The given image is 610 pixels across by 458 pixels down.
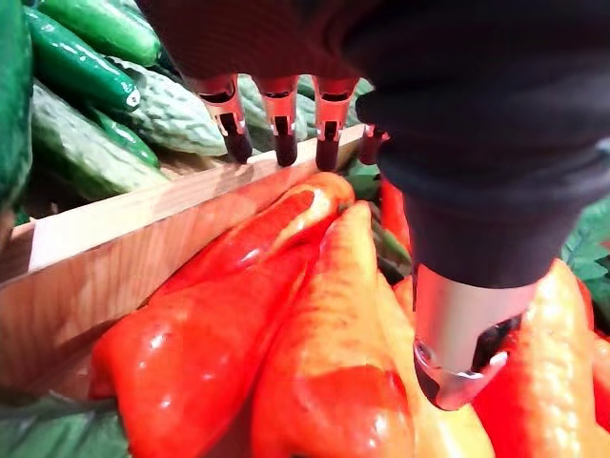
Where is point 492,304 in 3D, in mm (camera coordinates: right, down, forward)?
(42, 16, 68)

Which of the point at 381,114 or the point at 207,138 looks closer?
the point at 381,114

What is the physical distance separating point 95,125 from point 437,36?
18.3cm

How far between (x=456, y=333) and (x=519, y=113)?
0.173 feet

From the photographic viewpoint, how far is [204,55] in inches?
3.17

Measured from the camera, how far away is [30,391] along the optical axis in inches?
4.38

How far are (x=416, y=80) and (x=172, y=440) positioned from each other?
0.110 meters

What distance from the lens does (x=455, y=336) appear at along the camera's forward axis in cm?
7.4

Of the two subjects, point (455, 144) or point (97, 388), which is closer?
point (455, 144)

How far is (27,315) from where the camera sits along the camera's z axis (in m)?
0.095

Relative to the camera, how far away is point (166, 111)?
183 millimetres

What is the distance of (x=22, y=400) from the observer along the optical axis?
0.355 feet

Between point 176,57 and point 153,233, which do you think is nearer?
point 176,57

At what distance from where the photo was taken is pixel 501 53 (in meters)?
0.041

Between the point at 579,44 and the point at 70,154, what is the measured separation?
0.629 ft

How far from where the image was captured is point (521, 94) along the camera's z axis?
4.2cm

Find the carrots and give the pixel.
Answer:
[329, 325]

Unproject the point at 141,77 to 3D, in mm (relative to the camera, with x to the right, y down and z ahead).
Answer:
(-109, -101, 182)
